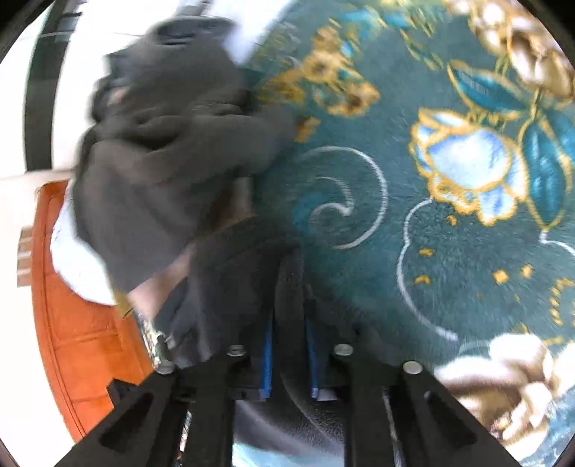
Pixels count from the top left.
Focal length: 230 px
> 100 mm — is the surface at (334, 290) closer than that to the camera?
nope
> Can you estimate how far the surface at (476, 233) is from the floral teal carpet at (454, 223)?
16 mm
> what is distance between the surface at (209, 71) and the surface at (334, 290)
244 mm
> Hey, which is nearer the camera, the surface at (387, 239) or the floral teal carpet at (454, 223)?
the floral teal carpet at (454, 223)
> More than 120 mm between the camera and the surface at (209, 71)?
yep
